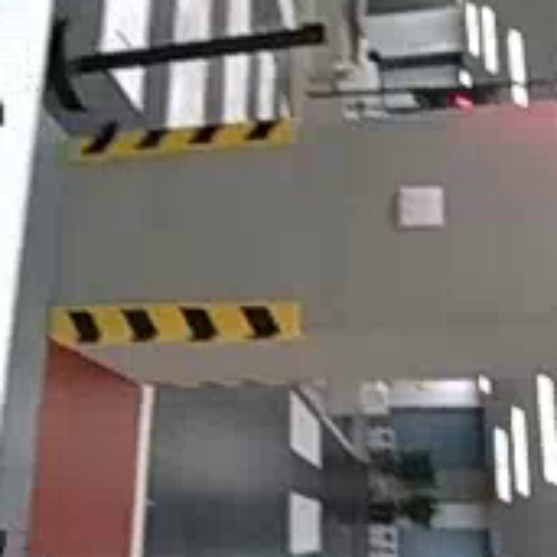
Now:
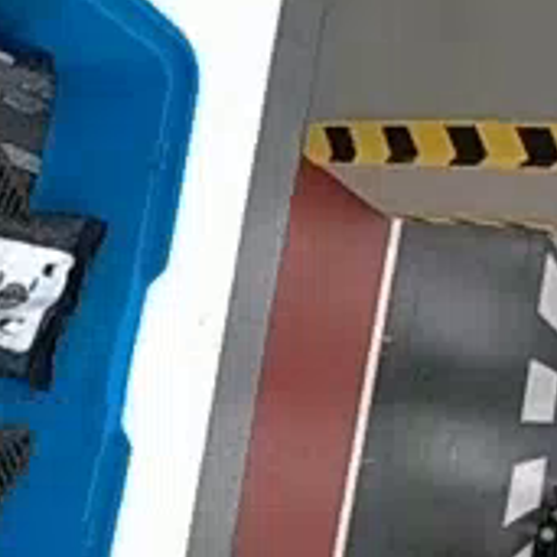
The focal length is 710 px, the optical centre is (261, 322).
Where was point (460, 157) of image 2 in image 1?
[196, 334]
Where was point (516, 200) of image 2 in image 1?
[250, 364]
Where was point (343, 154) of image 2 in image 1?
[89, 336]
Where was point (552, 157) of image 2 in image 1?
[272, 330]
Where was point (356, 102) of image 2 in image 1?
[97, 289]
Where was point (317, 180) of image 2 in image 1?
[67, 360]
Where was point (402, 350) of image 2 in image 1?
[166, 506]
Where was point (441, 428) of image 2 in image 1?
out of view
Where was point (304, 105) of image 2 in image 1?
[48, 292]
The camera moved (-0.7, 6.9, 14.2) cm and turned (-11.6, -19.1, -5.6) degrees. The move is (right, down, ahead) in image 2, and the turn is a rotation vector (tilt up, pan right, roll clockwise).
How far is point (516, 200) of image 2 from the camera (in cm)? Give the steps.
Match in image 1: (250, 364)
Lens distortion: small
Corrected for the turn = (250, 364) rotated by (11.6, 19.1, 5.6) degrees = (499, 228)
Shift in y = 228 - 200 = 28 px
Pixels from centre = 228 - 322 = -94 px
Depth = (focal length * move down - pixels from centre * move ahead) / shift = (710 * 6.9 - (-94) * 14.2) / 28 = (4899 - (-1334.8)) / 28 = 6233.8 / 28 = 222.6 cm
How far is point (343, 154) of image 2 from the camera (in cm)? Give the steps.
Match in image 1: (89, 336)
Lens distortion: small
Corrected for the turn = (89, 336) rotated by (11.6, 19.1, 5.6) degrees = (335, 186)
Shift in y = 186 - 154 = 32 px
Pixels from centre = 186 - 322 = -136 px
Depth = (focal length * move down - pixels from centre * move ahead) / shift = (710 * 6.9 - (-136) * 14.2) / 32 = (4899 - (-1931.2)) / 32 = 6830.2 / 32 = 213.4 cm
